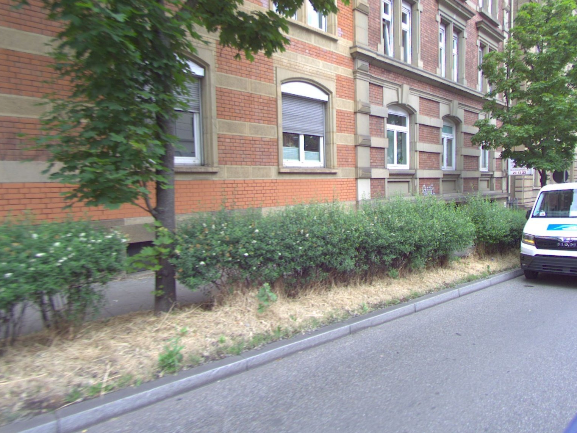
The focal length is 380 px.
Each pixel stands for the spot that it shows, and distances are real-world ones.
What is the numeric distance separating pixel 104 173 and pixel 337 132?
759 cm

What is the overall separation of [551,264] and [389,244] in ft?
14.2

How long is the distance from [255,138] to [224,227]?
4.29 meters

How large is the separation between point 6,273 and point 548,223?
9450 mm

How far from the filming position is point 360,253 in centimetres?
592

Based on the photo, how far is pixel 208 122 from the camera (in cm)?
766

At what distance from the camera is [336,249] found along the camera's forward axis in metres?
5.31

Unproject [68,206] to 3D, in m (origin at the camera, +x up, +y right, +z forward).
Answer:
(0.10, -2.18, 3.81)

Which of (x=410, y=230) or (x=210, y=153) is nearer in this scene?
(x=410, y=230)

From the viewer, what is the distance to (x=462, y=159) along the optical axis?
15524 millimetres

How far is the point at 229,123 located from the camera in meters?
7.97

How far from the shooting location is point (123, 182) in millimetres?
3926

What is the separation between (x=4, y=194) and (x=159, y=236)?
314cm

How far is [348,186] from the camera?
34.9 feet

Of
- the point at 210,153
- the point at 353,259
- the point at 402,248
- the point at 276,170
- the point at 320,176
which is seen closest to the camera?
the point at 353,259

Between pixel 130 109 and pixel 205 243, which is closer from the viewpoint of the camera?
pixel 130 109

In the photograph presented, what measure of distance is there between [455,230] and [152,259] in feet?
19.8

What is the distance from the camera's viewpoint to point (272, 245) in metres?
4.59

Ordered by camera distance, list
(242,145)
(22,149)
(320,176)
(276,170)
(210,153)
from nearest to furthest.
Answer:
(22,149), (210,153), (242,145), (276,170), (320,176)

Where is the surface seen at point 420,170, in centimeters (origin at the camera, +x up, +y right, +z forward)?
(155, 469, 1315)

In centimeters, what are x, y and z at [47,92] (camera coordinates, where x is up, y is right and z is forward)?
(111, -225, 357)

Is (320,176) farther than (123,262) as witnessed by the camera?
Yes

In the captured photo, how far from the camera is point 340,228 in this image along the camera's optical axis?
5.47 m
